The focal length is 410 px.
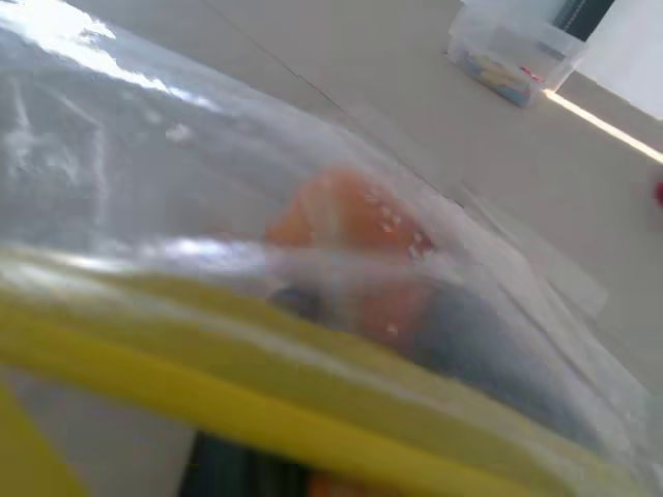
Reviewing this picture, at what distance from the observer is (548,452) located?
9.3 centimetres

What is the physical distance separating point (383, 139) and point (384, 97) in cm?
5.4

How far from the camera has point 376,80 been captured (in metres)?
0.287

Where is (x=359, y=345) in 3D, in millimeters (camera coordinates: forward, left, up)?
(94, -8, -23)

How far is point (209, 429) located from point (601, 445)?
105mm

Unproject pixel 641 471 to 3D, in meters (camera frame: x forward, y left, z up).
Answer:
(0.110, -0.086, -0.061)

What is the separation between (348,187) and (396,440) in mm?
94

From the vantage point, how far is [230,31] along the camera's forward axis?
0.876 ft

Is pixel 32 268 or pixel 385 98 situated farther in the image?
pixel 385 98

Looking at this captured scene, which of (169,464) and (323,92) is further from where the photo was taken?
(323,92)

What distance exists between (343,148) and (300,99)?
0.268 ft

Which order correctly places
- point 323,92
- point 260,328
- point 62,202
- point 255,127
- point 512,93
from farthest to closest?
point 512,93 → point 323,92 → point 255,127 → point 62,202 → point 260,328

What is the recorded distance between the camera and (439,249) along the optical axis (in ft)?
0.464

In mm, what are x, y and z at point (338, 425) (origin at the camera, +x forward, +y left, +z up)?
(69, -2, -30)

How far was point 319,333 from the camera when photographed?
0.092 meters

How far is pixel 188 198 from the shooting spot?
0.129 meters

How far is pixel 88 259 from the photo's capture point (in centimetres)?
9.8

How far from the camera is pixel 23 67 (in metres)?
0.148

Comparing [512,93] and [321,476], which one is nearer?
[321,476]

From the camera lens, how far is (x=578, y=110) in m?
0.382

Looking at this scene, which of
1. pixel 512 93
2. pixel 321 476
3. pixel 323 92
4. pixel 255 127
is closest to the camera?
pixel 321 476

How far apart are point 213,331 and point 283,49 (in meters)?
0.242

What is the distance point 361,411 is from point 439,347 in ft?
0.131
